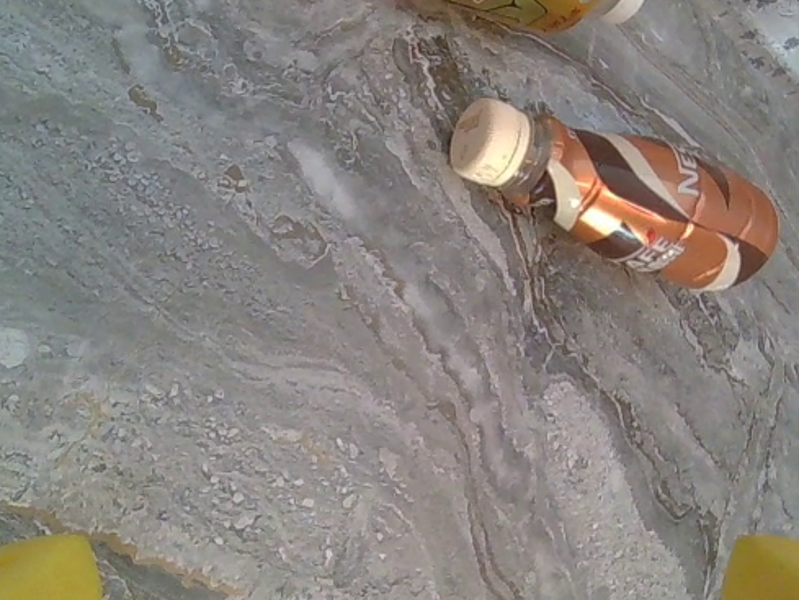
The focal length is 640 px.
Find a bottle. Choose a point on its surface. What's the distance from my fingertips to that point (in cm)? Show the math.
Where the fingertips would meet: pixel (409, 572), depth: about 9.3 cm
Bottle: pixel (656, 208), depth: about 26.6 cm
Ahead = object depth - fingertip depth = 26.6 - 9.3 = 17.3 cm
Right of the fingertips: about 10.5 cm
Down from the fingertips: about -8.6 cm
Distance = sqrt(ahead^2 + right^2 + down^2) = sqrt(17.3^2 + 10.5^2 + (-8.6)^2) = 22.0 cm
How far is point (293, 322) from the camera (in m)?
0.21
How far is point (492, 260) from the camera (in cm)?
27.7
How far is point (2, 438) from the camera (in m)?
0.16
